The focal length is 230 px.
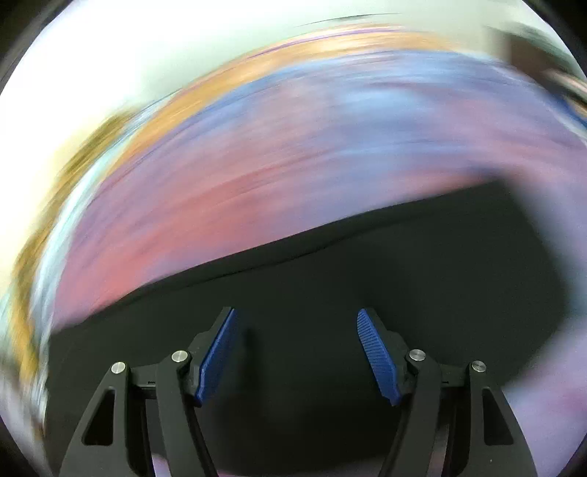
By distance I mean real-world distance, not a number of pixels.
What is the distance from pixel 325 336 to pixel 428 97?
0.795ft

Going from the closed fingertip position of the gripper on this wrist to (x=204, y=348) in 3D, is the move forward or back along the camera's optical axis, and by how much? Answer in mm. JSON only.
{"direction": "back", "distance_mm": 50}

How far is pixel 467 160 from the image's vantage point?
121 millimetres

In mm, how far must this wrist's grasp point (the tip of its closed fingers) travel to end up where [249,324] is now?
31

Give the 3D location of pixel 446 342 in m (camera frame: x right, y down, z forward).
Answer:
(0.076, 0.045, 0.089)

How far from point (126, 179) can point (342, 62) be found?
509mm

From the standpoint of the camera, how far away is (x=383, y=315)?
4.23 inches

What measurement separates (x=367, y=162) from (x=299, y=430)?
17.9 centimetres

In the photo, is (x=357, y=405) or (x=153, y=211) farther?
(x=153, y=211)

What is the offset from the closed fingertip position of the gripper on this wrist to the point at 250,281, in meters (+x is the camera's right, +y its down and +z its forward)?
(-0.031, -0.018, 0.014)

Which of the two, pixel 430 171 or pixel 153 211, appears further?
pixel 153 211

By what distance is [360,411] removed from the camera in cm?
8.9

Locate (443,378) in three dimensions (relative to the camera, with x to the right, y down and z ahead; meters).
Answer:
(0.054, 0.046, 0.060)

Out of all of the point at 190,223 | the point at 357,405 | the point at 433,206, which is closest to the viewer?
the point at 357,405

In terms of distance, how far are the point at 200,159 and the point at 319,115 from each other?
0.16 m

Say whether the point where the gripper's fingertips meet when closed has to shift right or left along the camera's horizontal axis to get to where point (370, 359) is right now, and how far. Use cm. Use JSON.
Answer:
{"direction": "right", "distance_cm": 3.2}

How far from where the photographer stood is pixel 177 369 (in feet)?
0.21

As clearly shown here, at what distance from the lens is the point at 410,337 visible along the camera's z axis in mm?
97

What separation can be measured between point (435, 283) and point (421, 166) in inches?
3.32

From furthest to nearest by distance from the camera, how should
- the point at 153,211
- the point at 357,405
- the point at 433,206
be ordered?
the point at 153,211 > the point at 433,206 > the point at 357,405

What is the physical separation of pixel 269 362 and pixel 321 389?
33mm

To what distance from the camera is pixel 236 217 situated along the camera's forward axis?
0.18 m

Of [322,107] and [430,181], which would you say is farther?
[322,107]

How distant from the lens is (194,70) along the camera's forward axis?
4.362ft

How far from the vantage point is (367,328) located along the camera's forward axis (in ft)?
0.32

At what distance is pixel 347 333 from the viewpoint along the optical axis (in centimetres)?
11.0

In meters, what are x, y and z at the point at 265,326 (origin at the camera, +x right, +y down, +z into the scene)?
(-0.018, 0.044, 0.127)
